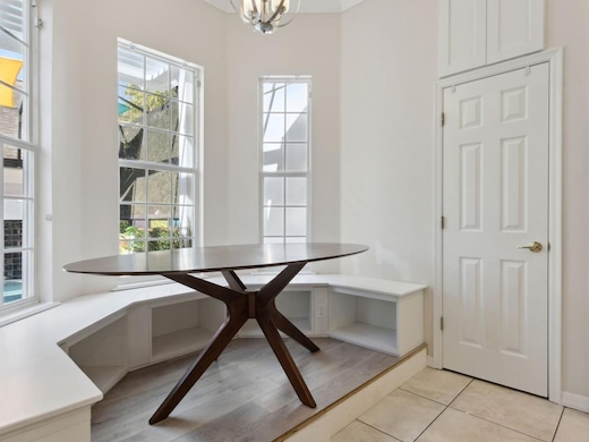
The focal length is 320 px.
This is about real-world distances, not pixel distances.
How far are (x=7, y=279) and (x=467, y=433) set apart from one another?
2919 millimetres

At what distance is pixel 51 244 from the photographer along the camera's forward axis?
2.19 meters

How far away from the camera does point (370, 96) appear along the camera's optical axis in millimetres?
3088

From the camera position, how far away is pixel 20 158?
6.89 ft

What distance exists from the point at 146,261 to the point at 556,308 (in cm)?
255

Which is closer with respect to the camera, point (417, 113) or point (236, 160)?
point (417, 113)

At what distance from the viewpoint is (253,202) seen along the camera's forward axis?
3.33 metres

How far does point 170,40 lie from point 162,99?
1.74 feet

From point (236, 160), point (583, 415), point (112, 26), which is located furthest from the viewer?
point (236, 160)

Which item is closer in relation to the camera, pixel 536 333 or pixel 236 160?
pixel 536 333

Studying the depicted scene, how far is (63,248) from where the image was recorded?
2269 millimetres

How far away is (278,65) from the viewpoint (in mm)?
3292

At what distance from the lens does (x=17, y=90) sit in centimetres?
208

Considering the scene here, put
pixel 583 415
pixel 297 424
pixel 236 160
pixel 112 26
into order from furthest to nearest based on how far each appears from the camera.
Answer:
pixel 236 160
pixel 112 26
pixel 583 415
pixel 297 424

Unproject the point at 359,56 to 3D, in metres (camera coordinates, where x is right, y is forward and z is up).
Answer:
(0.63, 3.16, 1.60)

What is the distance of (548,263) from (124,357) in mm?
2963

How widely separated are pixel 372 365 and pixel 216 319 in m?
1.36

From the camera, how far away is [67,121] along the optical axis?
7.59ft

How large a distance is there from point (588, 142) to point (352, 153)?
1727 mm

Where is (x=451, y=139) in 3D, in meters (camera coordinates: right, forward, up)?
(1.24, 2.60, 0.64)

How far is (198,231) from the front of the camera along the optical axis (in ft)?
10.4

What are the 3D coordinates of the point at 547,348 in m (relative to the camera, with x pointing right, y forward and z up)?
(1.69, 2.19, -0.85)
